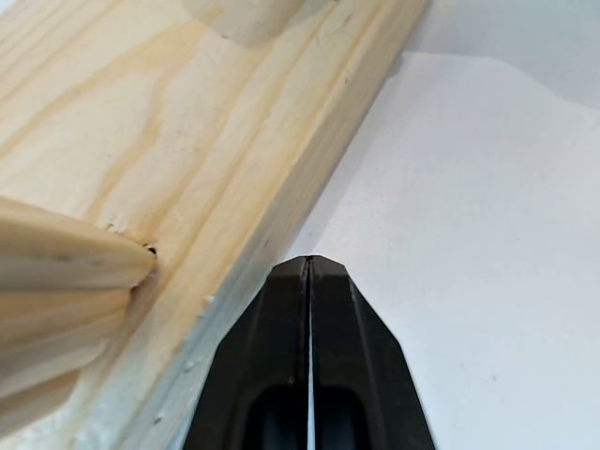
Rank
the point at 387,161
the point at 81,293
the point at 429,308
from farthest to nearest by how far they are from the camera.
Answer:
the point at 387,161 → the point at 429,308 → the point at 81,293

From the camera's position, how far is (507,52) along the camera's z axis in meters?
0.138

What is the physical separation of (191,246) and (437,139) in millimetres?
110

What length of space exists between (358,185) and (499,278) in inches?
2.47

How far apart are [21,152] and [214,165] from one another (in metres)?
0.083

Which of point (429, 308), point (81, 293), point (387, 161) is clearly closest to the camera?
point (81, 293)

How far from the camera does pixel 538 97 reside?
0.128 m

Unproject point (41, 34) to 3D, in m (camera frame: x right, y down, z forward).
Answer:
(-0.134, -0.107, 0.140)

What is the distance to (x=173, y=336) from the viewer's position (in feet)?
0.251

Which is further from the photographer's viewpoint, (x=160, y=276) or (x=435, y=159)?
(x=435, y=159)

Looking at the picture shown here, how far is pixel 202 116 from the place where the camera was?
10.2cm

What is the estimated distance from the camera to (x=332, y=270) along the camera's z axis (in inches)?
3.07

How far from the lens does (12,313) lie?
0.052 m

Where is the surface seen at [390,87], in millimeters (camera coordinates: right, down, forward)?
(40, -75, 135)

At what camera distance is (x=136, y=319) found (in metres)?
0.079

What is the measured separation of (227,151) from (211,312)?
0.053 metres

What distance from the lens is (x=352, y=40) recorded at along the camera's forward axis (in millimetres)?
105

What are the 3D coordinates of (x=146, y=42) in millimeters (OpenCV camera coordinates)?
(-68, -87, 121)

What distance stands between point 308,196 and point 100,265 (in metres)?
0.066

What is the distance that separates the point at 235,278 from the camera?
0.084 m

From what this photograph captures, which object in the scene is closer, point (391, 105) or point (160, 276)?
point (160, 276)

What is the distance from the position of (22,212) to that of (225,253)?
4.2cm

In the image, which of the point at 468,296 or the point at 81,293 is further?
the point at 468,296
